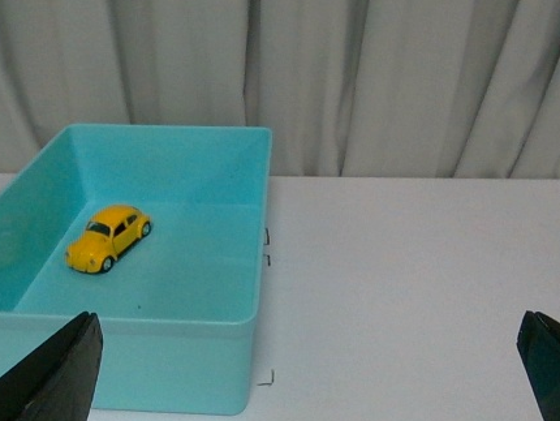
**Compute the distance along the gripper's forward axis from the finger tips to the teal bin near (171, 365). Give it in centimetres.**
16.2

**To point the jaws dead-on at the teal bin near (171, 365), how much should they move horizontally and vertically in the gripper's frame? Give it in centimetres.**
left 6.3, down 18.7

